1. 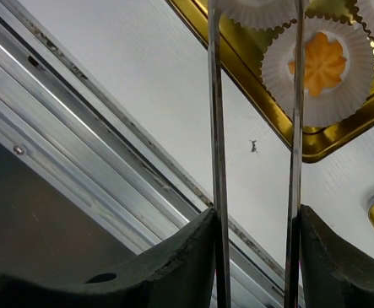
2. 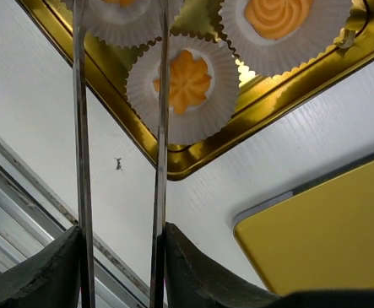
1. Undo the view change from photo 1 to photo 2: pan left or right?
Left.
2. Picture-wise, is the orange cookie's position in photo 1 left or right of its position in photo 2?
Right.
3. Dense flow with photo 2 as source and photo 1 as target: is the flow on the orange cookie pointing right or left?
Right.
